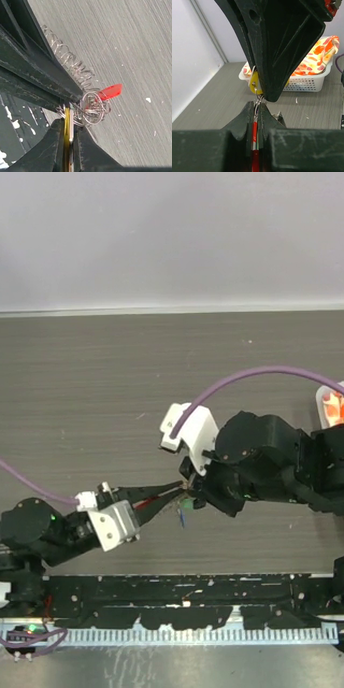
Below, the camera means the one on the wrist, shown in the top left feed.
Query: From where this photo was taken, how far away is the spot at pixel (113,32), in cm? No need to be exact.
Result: 48
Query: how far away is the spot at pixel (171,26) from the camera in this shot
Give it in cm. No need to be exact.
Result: 49
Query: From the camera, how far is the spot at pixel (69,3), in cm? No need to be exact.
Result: 48
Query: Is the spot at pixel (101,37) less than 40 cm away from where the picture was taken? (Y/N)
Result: N.
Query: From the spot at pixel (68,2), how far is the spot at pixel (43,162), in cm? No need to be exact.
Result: 44
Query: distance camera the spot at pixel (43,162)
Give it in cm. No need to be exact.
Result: 8
